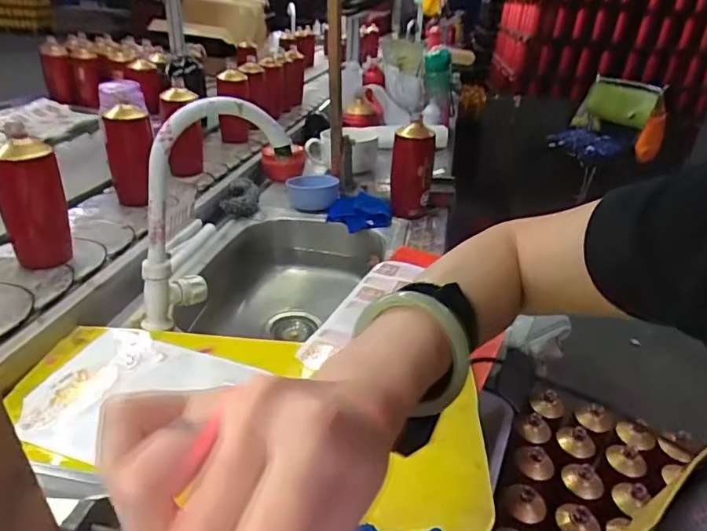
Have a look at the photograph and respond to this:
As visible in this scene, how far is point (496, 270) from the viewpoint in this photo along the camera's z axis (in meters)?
0.365

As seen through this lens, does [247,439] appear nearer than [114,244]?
Yes

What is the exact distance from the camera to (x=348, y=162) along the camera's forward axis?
1160 millimetres

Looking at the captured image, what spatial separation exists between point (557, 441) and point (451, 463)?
0.722 m

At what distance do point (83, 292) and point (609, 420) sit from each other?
3.613ft

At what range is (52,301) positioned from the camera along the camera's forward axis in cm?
66.7

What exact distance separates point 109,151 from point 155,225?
15.70 inches

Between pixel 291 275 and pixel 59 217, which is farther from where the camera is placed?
pixel 291 275

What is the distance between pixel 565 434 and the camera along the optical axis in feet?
3.529

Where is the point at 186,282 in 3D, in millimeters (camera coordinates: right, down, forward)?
(-224, 23, 670)

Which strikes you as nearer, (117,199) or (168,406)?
(168,406)

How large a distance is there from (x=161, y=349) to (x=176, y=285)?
94 mm

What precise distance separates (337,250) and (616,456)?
0.728 meters

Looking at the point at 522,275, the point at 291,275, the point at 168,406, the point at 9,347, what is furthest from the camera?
the point at 291,275

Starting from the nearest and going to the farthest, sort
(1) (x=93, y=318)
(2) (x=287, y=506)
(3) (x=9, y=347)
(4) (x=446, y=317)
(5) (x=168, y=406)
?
(2) (x=287, y=506), (5) (x=168, y=406), (4) (x=446, y=317), (3) (x=9, y=347), (1) (x=93, y=318)

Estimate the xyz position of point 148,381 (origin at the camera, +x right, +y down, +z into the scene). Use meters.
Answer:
(-0.237, 0.134, 0.575)

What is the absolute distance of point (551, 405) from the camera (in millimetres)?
1146

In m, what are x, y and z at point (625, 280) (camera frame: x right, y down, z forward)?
(0.156, 0.008, 0.286)

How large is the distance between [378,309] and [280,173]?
1.019 metres

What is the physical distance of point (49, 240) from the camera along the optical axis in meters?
0.758

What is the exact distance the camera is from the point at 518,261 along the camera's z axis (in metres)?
0.368

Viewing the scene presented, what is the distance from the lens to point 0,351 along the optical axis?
56.8 centimetres

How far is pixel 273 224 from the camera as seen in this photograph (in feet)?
3.332
